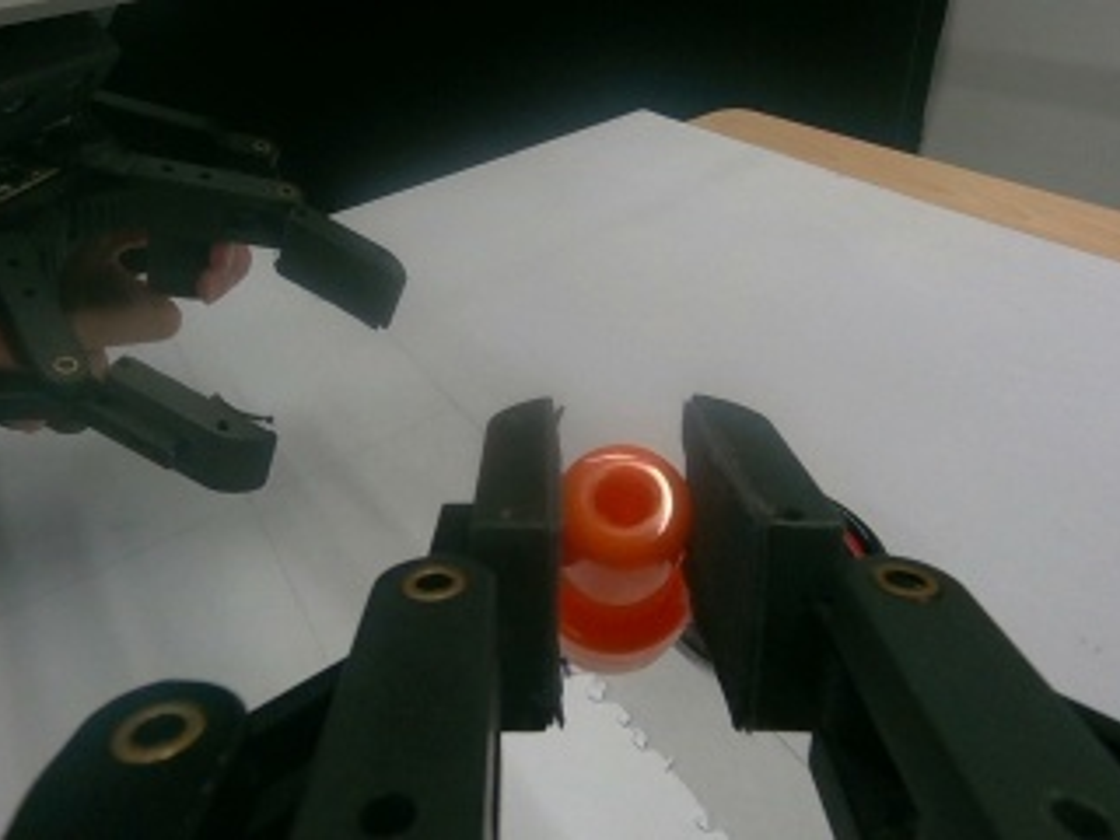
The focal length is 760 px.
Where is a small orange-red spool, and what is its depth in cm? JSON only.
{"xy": [624, 495], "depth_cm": 9.6}
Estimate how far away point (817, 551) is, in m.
0.073
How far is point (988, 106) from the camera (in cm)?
148.5
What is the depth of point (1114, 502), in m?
0.250
